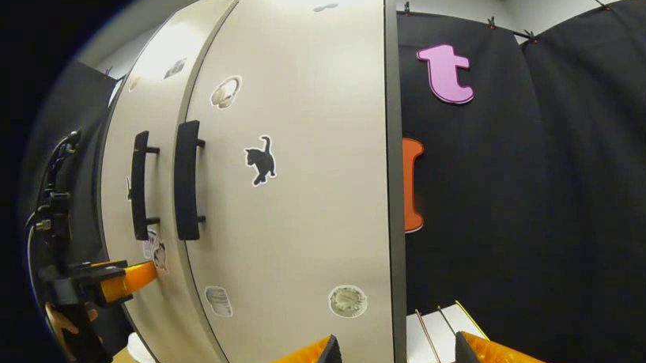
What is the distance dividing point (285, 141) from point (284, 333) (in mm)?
278

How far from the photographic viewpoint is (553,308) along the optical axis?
1.566 ft

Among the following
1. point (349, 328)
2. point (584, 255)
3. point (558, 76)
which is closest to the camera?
point (349, 328)

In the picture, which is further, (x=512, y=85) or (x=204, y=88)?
(x=512, y=85)

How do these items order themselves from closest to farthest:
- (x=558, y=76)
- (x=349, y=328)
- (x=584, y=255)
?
(x=349, y=328), (x=584, y=255), (x=558, y=76)

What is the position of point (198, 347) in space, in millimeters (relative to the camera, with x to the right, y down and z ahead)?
(-231, 279, 291)

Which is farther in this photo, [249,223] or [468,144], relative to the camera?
[468,144]

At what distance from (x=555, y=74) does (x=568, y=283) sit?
3.032 ft

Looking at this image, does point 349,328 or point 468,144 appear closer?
point 349,328

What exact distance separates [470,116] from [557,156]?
0.36m

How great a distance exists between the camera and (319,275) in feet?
0.93

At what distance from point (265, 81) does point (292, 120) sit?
0.264 feet

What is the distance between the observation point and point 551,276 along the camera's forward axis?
526 mm

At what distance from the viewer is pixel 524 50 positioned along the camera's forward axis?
0.75 metres

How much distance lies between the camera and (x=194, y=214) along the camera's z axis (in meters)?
0.26

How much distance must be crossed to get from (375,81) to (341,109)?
62 millimetres

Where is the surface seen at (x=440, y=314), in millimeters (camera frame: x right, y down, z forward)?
(207, 278, 367)

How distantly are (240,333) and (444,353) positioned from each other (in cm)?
30.2

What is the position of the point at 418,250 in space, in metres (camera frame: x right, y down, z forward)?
(0.293, 0.241, 0.715)

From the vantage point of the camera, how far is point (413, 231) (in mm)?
727

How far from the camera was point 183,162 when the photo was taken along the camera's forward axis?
26.2 centimetres

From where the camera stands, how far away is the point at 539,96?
0.68 metres

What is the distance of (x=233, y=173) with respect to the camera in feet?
0.97
